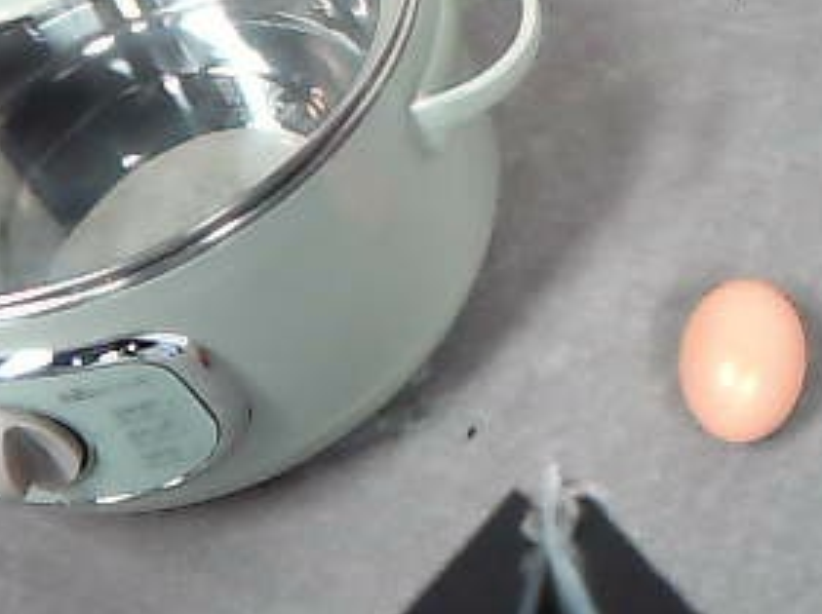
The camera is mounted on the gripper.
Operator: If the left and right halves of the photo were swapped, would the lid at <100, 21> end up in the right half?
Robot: yes
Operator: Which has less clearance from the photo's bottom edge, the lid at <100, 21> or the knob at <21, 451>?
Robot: the knob
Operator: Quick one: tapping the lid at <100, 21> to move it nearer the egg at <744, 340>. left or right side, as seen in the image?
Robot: left
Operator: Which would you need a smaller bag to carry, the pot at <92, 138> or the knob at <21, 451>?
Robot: the knob
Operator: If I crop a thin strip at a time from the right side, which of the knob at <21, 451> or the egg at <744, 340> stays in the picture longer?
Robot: the knob
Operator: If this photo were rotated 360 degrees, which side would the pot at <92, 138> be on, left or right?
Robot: left
